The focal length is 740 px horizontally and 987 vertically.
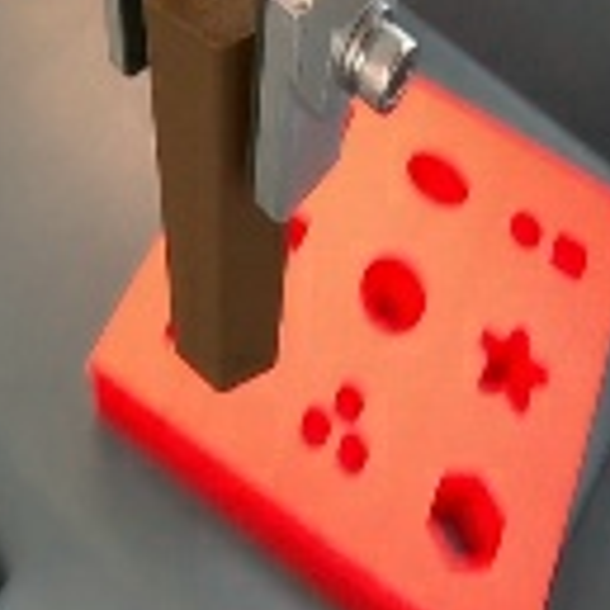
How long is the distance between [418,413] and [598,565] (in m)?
0.107

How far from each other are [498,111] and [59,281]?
0.316 metres

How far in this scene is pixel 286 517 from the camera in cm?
36.1

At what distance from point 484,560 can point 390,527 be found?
5.0 centimetres

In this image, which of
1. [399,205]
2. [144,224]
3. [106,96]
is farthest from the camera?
[106,96]

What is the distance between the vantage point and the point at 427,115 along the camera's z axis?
1.523 ft

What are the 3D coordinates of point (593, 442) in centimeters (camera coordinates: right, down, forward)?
(16.1, 5.8, 45.3)

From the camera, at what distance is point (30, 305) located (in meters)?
0.429

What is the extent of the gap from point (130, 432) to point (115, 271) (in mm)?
84

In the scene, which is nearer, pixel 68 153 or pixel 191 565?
pixel 191 565

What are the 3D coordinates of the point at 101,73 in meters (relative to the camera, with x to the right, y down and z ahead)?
(-0.144, -0.124, 0.505)

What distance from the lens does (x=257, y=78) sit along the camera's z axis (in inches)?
4.96

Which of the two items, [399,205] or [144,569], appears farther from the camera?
[399,205]

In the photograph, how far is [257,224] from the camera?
16.2 cm

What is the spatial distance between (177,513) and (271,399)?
0.243ft

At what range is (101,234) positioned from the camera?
456mm

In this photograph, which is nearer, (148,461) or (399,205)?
(148,461)

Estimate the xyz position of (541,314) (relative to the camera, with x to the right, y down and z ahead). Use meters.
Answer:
(0.125, 0.003, 0.421)

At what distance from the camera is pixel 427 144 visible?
455 millimetres

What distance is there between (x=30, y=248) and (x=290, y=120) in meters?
0.361

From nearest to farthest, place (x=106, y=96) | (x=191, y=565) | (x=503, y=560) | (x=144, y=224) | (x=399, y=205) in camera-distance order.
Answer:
(x=503, y=560), (x=191, y=565), (x=399, y=205), (x=144, y=224), (x=106, y=96)

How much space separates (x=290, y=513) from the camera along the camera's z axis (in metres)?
0.357

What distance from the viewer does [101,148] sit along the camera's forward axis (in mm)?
480
